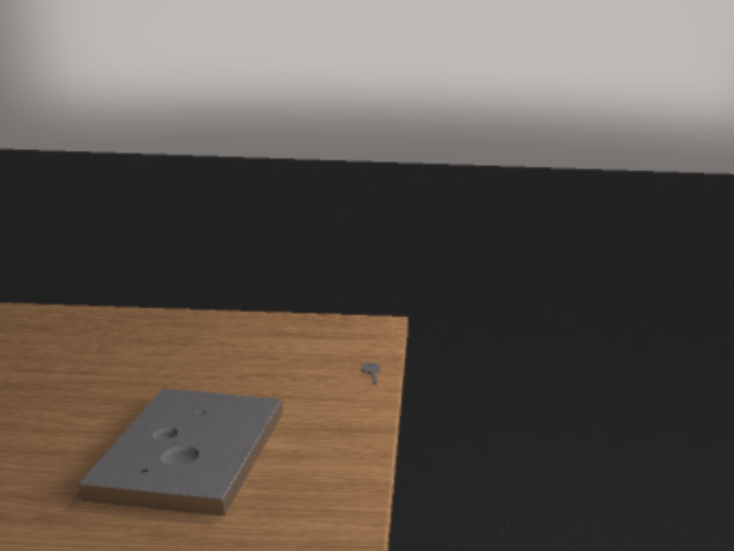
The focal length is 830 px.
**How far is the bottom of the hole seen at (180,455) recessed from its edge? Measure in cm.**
about 0.7 cm

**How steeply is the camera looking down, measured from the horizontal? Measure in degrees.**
about 20°

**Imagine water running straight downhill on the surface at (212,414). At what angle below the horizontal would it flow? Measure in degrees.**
about 1°

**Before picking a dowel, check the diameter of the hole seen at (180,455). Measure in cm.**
about 3.7 cm

